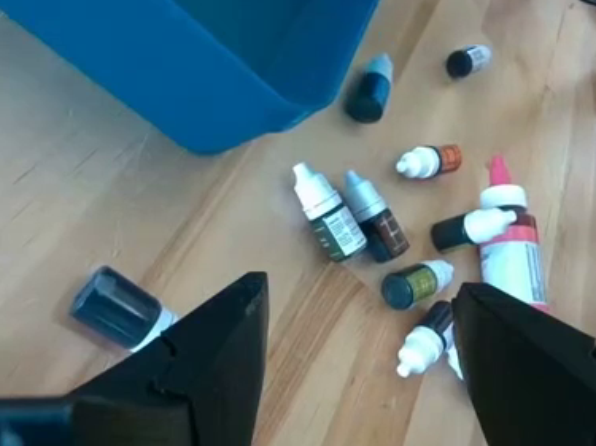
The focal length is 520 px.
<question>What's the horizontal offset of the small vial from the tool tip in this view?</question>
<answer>Best guess: 7.6 cm left.</answer>
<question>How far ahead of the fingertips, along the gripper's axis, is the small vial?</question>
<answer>About 5.1 cm, forward only.</answer>
